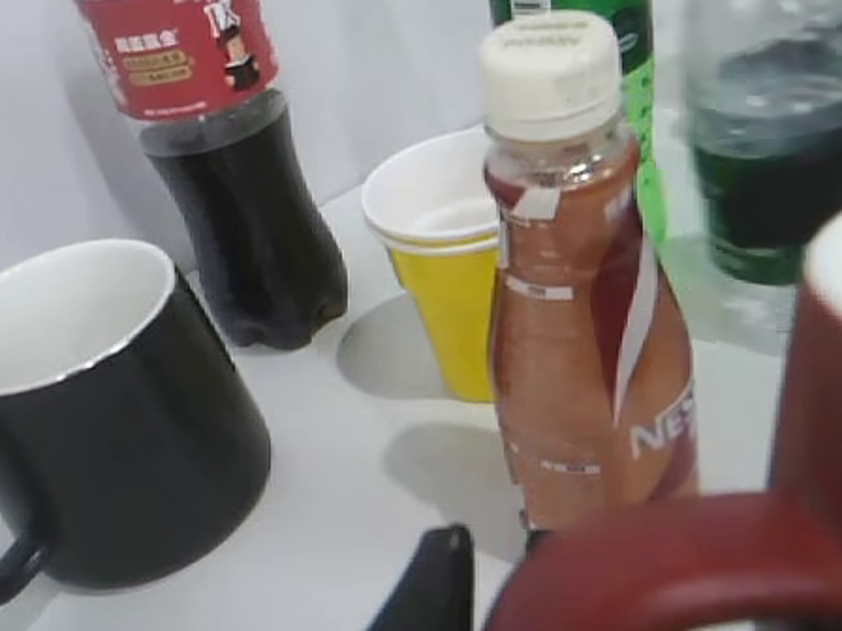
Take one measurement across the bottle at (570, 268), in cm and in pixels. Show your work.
True size ≈ 3.9 cm
Edges: (497, 279), (655, 256)
Apparent size = √((655 - 497)² + (279 - 256)²) = 160 px
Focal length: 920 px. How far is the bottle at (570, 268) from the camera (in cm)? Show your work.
Depth = focal length · true size / apparent size = 920 · 3.9 / 160 = 22.4 cm
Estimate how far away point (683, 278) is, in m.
0.38
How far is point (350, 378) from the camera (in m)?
0.37
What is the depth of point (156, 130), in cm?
33.8
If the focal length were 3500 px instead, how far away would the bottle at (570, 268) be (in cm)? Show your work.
Depth = focal length · true size / apparent size = 3500 · 3.9 / 160 = 85.3 cm
